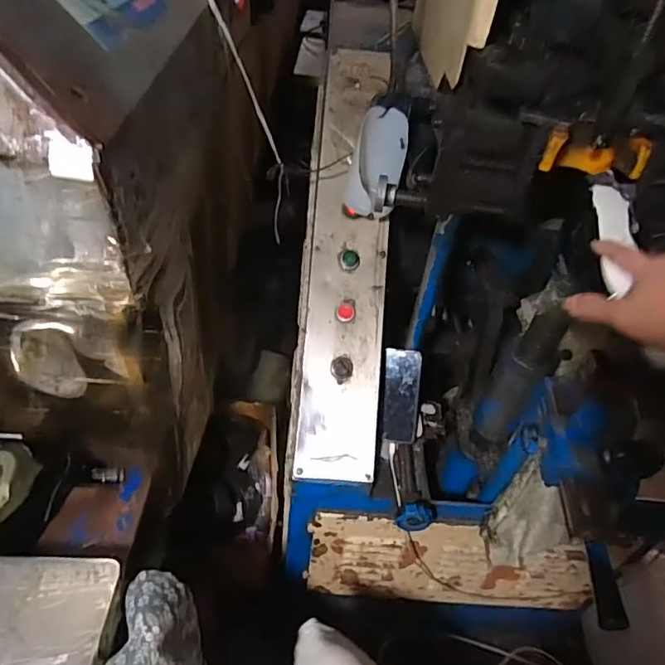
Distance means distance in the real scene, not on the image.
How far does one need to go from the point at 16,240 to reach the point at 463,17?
58.1 centimetres

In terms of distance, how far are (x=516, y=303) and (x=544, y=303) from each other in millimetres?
222

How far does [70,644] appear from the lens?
51.7 centimetres

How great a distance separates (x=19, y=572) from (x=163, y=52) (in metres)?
0.57

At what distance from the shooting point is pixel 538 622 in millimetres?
1215

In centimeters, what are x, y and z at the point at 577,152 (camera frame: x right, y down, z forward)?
(31.6, -23.3, 68.5)

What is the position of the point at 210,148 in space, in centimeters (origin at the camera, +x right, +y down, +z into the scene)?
(-17.8, -26.7, 77.3)

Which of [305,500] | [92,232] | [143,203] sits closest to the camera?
[92,232]

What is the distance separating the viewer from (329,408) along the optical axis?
847 millimetres

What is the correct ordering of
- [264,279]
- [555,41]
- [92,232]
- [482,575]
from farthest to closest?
1. [264,279]
2. [482,575]
3. [555,41]
4. [92,232]

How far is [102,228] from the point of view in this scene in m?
0.44

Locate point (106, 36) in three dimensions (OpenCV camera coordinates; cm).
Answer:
(-20.5, -27.0, 48.3)

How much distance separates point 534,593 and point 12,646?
91.5cm

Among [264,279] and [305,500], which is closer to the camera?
[305,500]

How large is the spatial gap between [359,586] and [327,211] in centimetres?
72.6

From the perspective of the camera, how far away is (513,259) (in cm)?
102.3

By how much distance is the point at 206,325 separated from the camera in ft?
2.64

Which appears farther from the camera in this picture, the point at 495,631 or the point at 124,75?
the point at 495,631

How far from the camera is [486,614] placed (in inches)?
48.16

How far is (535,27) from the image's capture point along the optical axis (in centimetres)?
70.6

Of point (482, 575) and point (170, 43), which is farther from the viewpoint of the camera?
point (482, 575)

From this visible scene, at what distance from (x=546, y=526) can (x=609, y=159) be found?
1.761 feet

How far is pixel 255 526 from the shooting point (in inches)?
45.34
